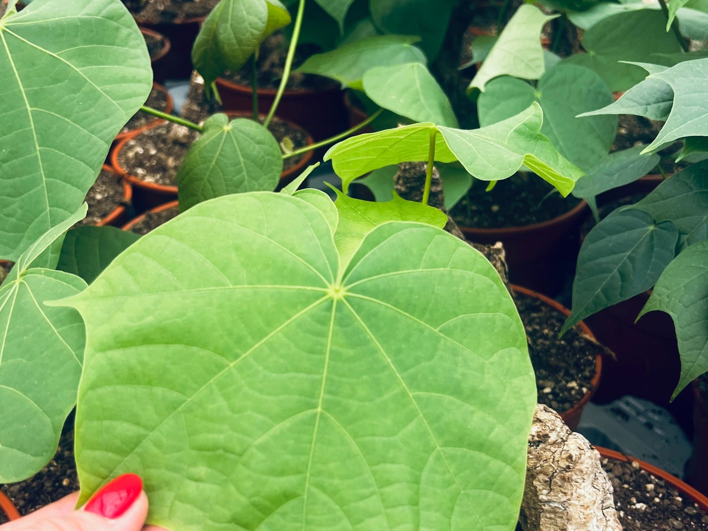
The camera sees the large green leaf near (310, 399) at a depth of 27.0 centimeters.
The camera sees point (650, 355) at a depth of 47.5 centimeters.
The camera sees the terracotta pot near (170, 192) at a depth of 56.0 centimeters.
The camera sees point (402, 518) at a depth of 26.7 centimeters.
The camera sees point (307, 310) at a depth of 27.6 centimeters.
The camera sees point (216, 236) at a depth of 27.4 centimeters.
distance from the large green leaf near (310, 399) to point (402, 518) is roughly 4.6 centimeters
